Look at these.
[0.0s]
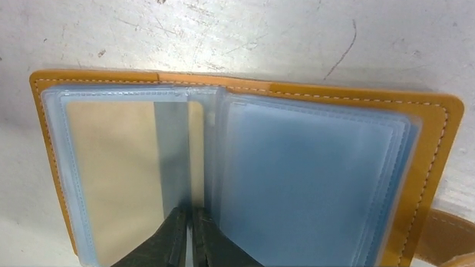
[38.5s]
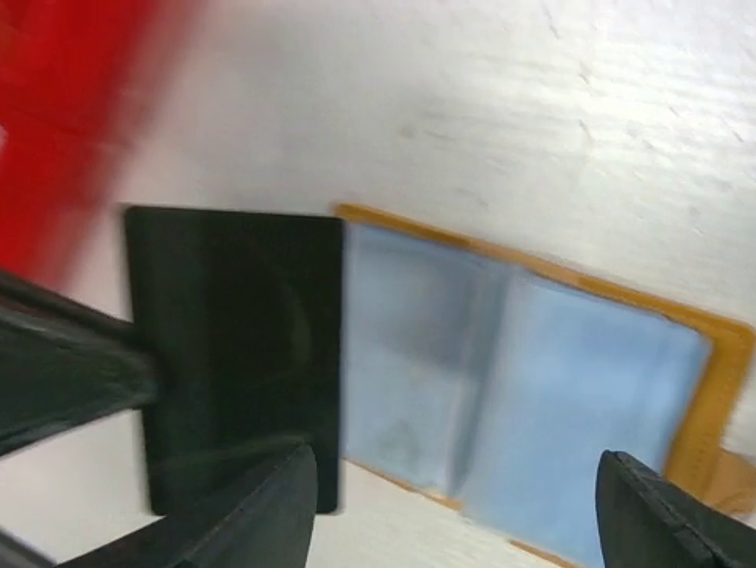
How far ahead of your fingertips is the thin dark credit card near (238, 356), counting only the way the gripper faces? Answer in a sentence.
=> That'd be 3.4 centimeters.
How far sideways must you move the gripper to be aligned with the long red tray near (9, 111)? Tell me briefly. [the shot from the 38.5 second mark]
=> 17.6 centimeters to the left, roughly.
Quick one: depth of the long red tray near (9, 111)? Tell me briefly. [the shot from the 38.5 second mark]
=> Somewhere near 26.6 centimeters.
